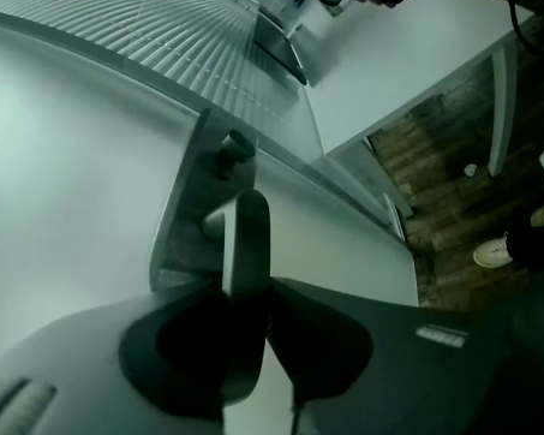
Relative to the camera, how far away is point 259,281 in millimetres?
91

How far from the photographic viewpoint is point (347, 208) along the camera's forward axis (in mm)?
428

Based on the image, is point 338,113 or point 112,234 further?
point 338,113

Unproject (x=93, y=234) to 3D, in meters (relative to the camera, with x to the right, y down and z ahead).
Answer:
(-0.138, 0.019, 0.102)

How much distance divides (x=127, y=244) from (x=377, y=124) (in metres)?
0.46

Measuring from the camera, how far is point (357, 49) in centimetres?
38.7

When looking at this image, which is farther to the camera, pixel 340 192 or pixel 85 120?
pixel 340 192

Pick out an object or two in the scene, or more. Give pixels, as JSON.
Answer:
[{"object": "door handle", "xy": [247, 228]}, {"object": "wooden floor", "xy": [437, 147]}, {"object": "pale shoe", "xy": [490, 255]}]

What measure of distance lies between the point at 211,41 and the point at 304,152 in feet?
1.25

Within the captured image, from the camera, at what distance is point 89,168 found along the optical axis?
0.11 m

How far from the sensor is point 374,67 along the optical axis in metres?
0.34

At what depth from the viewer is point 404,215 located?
830 mm

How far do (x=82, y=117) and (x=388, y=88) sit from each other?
527mm

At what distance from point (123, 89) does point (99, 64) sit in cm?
5.0

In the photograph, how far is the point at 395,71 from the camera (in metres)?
0.29

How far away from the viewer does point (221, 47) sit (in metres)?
0.34

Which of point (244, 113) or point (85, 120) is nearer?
point (85, 120)

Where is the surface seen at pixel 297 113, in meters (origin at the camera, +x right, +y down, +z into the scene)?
(0.076, -0.282, 0.448)
